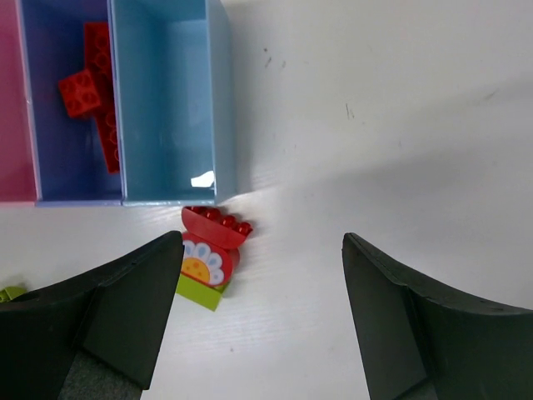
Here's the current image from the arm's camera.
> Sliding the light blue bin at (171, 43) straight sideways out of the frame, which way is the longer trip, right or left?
right
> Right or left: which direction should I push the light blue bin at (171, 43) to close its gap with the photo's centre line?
right
